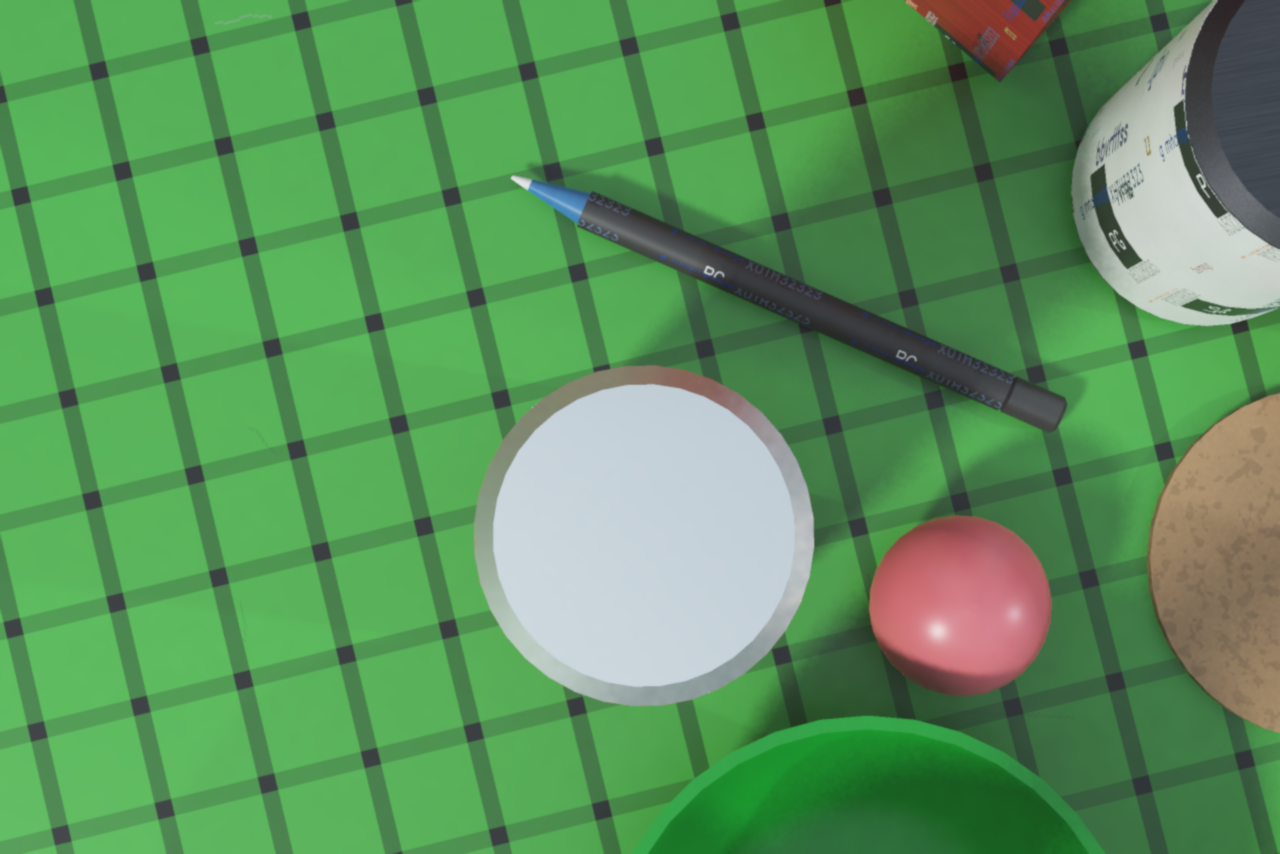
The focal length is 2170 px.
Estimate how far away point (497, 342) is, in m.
0.541
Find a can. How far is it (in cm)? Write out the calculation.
Pixel: (643, 535)
Edge pixels: (474, 535), (813, 535)
Size in pixels = 813 − 474 = 339 px
Actual size ≈ 6.5 cm
Distance from the camera = focal length × actual size / size in pixels = 2170 × 6.5 / 339 = 41.6 cm
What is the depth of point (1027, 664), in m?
0.507
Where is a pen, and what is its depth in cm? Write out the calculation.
Pixel: (805, 305)
Edge pixels: (512, 177), (1062, 417)
Size in pixels = √((1062 − 512)² + (417 − 177)²) = 600 px
Actual size ≈ 14.8 cm
Distance from the camera = focal length × actual size / size in pixels = 2170 × 14.8 / 600 = 53.5 cm
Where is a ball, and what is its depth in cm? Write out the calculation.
Pixel: (960, 605)
Edge pixels: (871, 620), (1049, 591)
Size in pixels = √((1049 − 871)² + (620 − 591)²) = 180 px
Actual size ≈ 4.2 cm
Distance from the camera = focal length × actual size / size in pixels = 2170 × 4.2 / 180 = 50.6 cm
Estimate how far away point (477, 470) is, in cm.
53.9
